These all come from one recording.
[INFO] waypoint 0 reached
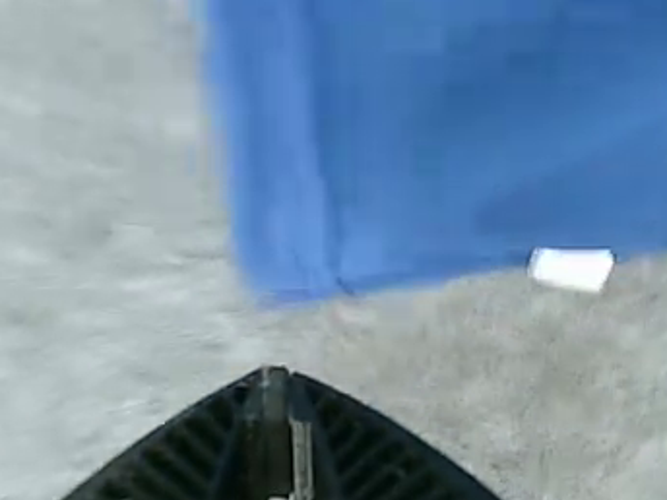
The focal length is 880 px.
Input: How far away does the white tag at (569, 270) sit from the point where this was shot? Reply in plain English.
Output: The camera sees the white tag at (569, 270) at a depth of 18.4 centimeters.
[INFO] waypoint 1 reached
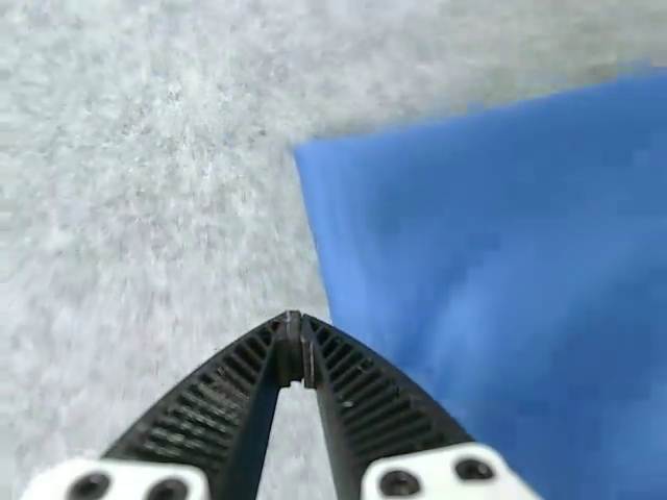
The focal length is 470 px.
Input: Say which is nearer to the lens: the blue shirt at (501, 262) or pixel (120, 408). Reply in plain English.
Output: Looking at the blue shirt at (501, 262) and pixel (120, 408), what sits nearer the lens is the blue shirt at (501, 262).
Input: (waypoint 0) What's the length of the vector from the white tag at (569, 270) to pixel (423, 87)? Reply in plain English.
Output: The direct distance between the white tag at (569, 270) and pixel (423, 87) works out to 5.2 centimeters.
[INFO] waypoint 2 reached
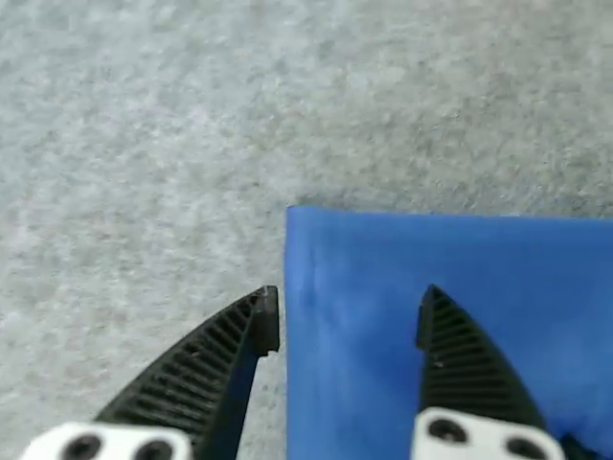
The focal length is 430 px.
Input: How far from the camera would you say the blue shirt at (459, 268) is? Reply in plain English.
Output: The range from the camera to the blue shirt at (459, 268) is 15.7 centimeters.
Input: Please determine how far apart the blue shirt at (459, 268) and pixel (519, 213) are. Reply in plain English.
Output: The estimated distance from pixel (519, 213) to the blue shirt at (459, 268) is 3.3 centimeters.
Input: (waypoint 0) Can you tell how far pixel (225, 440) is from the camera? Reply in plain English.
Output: The depth of pixel (225, 440) is 10.9 centimeters.
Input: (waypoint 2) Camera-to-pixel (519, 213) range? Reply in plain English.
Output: In camera coordinates, pixel (519, 213) has a depth of 16.5 centimeters.
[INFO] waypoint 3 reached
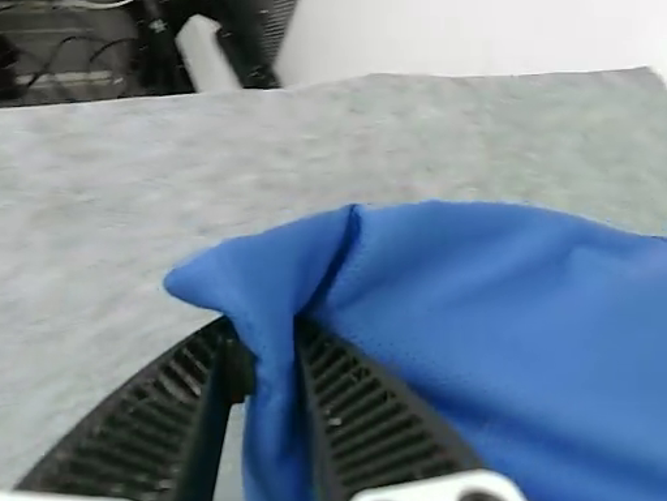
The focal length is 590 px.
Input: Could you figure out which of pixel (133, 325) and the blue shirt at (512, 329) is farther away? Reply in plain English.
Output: For pixel (133, 325) versus the blue shirt at (512, 329), the deeper object is pixel (133, 325).
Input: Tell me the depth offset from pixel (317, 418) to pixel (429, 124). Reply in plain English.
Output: The depth gap between pixel (317, 418) and the farther pixel (429, 124) is 31.2 centimeters.
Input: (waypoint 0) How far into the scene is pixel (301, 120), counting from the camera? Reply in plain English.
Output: The estimated depth of pixel (301, 120) from the camera is 16.2 centimeters.
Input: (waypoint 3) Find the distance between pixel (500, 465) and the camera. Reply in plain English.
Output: The estimated depth of pixel (500, 465) from the camera is 16.8 centimeters.
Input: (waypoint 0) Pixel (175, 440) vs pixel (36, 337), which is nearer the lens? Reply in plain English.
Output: From the camera's viewpoint, the closer of pixel (175, 440) and pixel (36, 337) is pixel (175, 440).
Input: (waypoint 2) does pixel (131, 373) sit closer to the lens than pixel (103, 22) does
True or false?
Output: false
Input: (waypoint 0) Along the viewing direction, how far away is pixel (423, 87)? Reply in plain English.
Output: Looking through the camera, pixel (423, 87) is about 16.0 centimeters away.
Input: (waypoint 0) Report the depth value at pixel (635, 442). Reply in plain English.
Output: Seen from the camera, pixel (635, 442) lies at a depth of 20.9 centimeters.
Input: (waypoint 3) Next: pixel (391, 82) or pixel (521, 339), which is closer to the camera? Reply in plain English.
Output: Weighing pixel (391, 82) against pixel (521, 339) for camera distance, the nearer is pixel (521, 339).
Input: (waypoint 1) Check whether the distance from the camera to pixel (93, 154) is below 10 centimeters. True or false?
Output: false
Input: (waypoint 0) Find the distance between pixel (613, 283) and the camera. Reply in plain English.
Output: The distance from the camera to pixel (613, 283) is 18.7 centimeters.
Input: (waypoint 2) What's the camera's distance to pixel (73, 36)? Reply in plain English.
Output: Pixel (73, 36) has a depth from the camera of 15.0 centimeters.
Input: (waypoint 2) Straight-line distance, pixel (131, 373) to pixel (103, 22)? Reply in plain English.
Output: Measured point to point, pixel (131, 373) and pixel (103, 22) are 13.0 centimeters apart.
